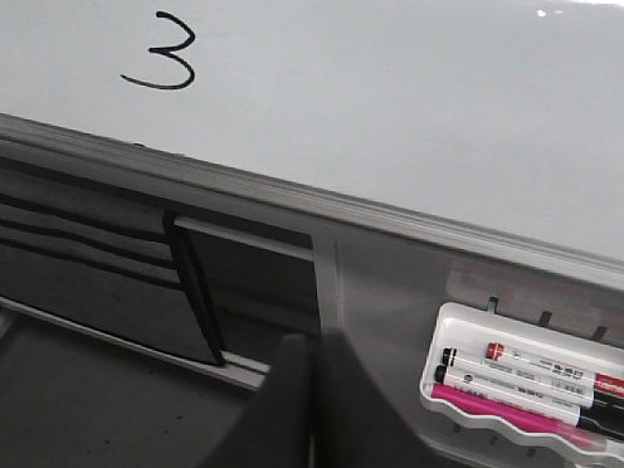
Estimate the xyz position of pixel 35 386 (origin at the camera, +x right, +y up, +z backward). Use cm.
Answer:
(-55.2, -30.5, -125.9)

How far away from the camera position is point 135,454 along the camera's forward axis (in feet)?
3.810

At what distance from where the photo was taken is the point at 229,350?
753mm

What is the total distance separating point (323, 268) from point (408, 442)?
440 mm

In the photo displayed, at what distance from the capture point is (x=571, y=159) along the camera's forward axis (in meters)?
0.351

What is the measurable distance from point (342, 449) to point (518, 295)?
0.418 meters

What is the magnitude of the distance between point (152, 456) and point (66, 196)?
0.728 m

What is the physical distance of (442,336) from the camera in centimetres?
49.5

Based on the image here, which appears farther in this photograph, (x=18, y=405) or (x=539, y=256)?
(x=18, y=405)

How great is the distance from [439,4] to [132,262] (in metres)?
0.409

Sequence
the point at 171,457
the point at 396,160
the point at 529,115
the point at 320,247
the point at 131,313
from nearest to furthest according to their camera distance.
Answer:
the point at 529,115 → the point at 396,160 → the point at 320,247 → the point at 131,313 → the point at 171,457

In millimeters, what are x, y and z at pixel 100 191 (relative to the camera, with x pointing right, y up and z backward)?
(-191, 38, -556)

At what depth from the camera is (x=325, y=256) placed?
50.4 cm

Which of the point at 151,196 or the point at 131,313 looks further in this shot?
the point at 131,313

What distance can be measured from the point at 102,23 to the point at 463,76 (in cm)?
24.8

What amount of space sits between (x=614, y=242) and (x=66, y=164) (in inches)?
15.64

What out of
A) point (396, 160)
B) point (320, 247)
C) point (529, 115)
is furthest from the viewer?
point (320, 247)

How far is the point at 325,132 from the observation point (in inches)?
15.55

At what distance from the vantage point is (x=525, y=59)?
1.119 feet

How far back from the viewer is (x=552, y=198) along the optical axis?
14.23 inches

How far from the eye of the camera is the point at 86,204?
1.897ft

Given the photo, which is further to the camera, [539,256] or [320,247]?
[320,247]

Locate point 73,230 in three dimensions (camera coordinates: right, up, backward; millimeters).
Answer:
(-239, 3, -621)
